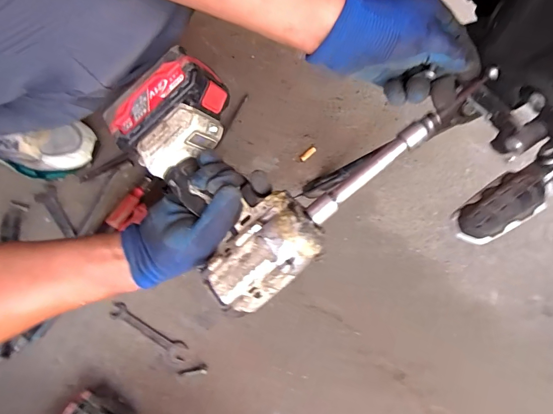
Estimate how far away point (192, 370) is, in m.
0.464
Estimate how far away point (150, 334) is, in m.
0.475
